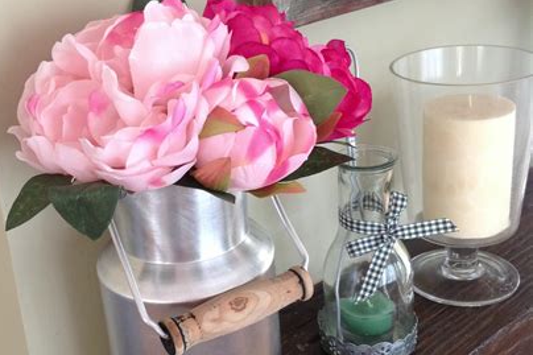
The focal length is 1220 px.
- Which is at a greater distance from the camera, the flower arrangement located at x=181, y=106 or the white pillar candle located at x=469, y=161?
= white pillar candle
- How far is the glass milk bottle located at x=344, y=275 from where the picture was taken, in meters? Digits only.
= 0.945
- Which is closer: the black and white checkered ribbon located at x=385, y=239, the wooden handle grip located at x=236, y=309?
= wooden handle grip
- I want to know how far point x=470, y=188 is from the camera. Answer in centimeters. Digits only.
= 98.1
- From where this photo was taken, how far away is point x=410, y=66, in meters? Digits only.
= 1.042
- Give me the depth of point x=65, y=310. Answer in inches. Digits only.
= 34.4
